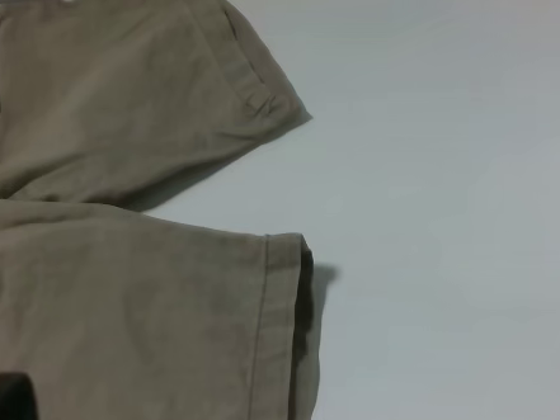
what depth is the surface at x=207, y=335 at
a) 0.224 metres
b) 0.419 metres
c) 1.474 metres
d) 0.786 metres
b) 0.419 metres
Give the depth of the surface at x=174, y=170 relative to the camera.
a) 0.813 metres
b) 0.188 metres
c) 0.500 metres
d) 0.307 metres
c) 0.500 metres
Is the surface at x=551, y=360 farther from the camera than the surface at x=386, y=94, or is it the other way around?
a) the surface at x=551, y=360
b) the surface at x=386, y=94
b) the surface at x=386, y=94
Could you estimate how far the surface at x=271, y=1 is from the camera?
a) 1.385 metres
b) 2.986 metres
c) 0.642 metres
c) 0.642 metres
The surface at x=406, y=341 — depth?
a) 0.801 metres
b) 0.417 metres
b) 0.417 metres
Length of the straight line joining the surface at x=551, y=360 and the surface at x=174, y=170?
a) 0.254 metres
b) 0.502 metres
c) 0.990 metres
a) 0.254 metres
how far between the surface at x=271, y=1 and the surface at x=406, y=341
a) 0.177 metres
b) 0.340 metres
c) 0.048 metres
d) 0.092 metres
b) 0.340 metres
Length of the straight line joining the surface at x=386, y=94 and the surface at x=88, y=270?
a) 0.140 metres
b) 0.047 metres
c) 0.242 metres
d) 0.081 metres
c) 0.242 metres
